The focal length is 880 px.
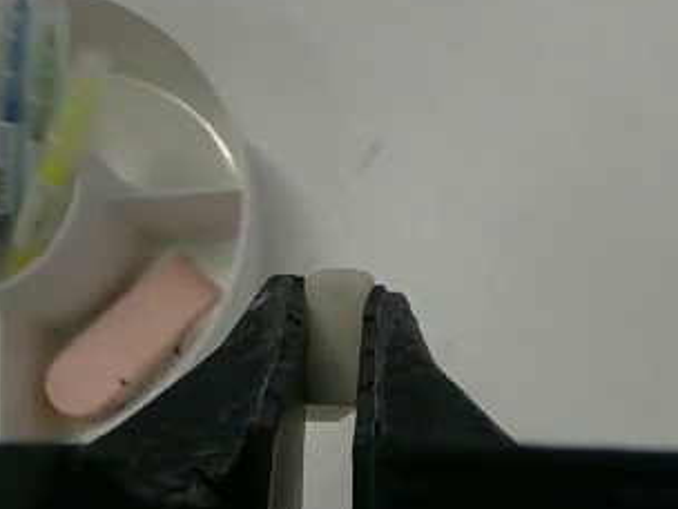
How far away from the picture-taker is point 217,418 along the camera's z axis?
90 mm

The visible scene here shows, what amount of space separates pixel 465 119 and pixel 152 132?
13.6 cm

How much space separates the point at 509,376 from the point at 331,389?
0.765 feet

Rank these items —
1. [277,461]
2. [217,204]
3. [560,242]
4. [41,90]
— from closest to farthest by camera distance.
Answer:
[277,461] → [41,90] → [217,204] → [560,242]

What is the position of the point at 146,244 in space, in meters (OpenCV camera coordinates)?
(-0.063, -0.004, 0.290)

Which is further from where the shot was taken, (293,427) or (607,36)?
(607,36)

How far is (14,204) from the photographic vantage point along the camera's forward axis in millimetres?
268

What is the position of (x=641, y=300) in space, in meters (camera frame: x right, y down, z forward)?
(0.123, 0.019, 0.353)

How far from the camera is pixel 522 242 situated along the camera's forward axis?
0.36 meters

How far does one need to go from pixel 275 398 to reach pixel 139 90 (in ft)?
0.74

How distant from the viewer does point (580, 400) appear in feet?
1.13

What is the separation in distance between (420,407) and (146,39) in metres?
0.22

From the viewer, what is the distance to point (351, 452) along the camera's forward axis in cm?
8.1

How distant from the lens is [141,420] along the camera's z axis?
92 mm

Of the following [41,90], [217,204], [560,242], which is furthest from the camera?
[560,242]

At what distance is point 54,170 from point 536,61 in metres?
0.22

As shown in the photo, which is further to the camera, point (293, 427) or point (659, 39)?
point (659, 39)

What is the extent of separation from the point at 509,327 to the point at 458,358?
2.4 centimetres

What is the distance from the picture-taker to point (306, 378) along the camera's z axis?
0.12 m

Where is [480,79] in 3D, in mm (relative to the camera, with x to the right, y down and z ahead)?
(61, -75, 372)

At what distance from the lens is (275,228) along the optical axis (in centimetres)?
35.9

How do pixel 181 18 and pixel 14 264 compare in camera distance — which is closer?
pixel 14 264

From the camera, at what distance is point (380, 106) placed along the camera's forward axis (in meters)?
0.37
